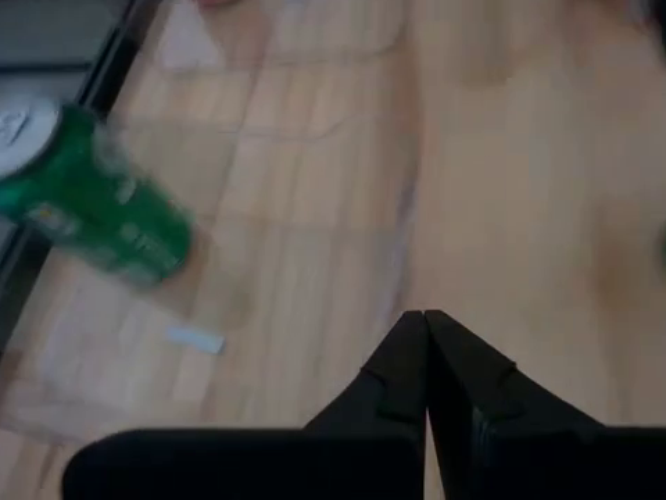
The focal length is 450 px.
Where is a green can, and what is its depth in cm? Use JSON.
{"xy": [38, 157], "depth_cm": 20.0}
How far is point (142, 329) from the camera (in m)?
0.296
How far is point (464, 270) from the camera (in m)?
0.283
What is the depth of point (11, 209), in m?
0.206
